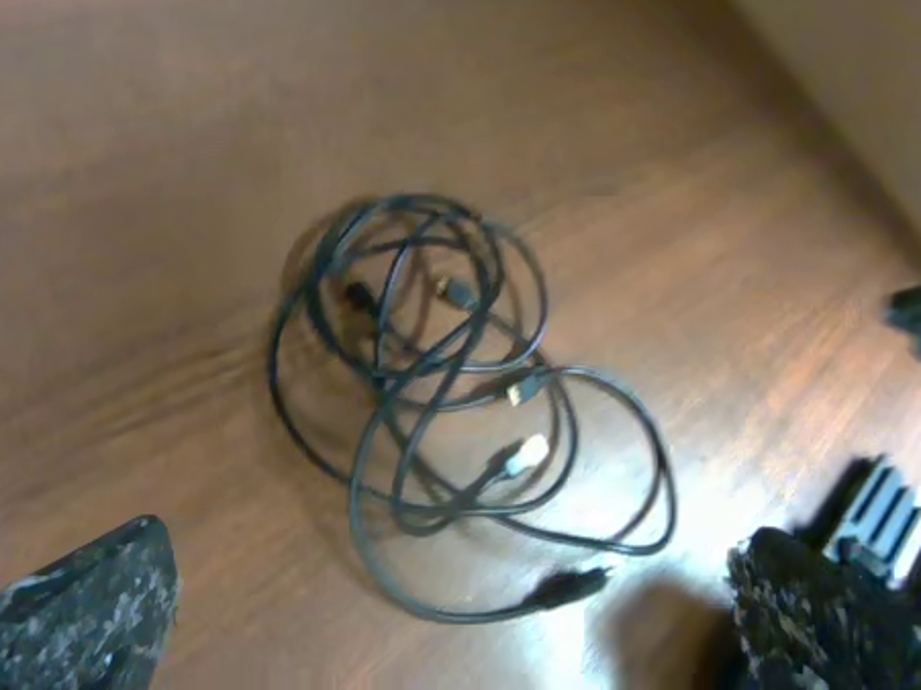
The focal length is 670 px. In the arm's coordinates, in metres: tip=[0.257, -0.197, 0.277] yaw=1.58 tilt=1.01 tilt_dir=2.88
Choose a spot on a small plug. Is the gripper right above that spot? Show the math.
Small plug: pixel (566, 586)
Where the gripper would land: (235, 641)
Error right in the image ≈ 0.196 m
Error up in the image ≈ 0.038 m
Image right, in the arm's axes = (cos(yaw), sin(yaw)) = (cos(1.58), sin(1.58)) = (-0.009, 1.000)
Image up, in the arm's axes = (-sin(yaw), cos(yaw)) = (-1.000, -0.009)
Move = error right * image right + error up * image up = 0.196 * (-0.009, 1.000) + 0.038 * (-1.000, -0.009) = (-0.040, 0.196) m
Target = tip + move = (0.257, -0.197) + (-0.040, 0.196) = (0.217, -0.001) m
Distance to move = sqrt((-0.040)^2 + 0.196^2) = 0.200 m
Lined up (within 0.02 m)? 0.200 >= 0.02, so no
